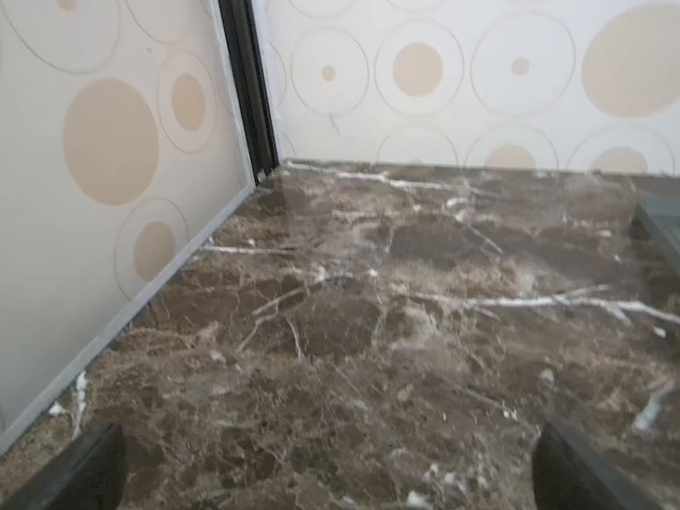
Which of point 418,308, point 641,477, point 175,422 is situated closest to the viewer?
point 641,477

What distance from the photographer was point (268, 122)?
0.553m

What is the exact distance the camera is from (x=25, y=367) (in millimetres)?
314

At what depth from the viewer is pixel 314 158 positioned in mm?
577

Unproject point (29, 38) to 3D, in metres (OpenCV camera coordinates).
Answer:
(-0.222, -0.145, 0.276)

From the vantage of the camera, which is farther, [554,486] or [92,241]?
[92,241]

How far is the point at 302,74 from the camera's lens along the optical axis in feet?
1.693

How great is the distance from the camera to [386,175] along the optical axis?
1.565 ft

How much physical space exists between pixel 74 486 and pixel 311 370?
19.7 centimetres

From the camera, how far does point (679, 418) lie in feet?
0.746

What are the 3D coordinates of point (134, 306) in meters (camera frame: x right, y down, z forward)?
(-0.200, 0.045, 0.405)

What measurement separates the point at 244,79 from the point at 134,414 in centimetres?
39.4

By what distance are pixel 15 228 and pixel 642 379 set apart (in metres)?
0.414

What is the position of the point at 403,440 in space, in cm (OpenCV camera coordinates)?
(3.3, 9.0, 23.2)

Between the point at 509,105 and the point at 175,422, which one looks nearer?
the point at 175,422

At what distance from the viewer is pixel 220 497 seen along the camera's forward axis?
8.57 inches

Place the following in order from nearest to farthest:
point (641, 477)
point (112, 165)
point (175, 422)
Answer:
point (641, 477), point (175, 422), point (112, 165)

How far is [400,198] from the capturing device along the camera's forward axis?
1.420 feet

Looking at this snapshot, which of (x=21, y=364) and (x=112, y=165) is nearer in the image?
(x=21, y=364)

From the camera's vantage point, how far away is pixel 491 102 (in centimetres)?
47.1

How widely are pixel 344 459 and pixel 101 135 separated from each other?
309 mm

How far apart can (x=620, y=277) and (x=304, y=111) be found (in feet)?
1.290

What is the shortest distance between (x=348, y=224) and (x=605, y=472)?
33.0 centimetres
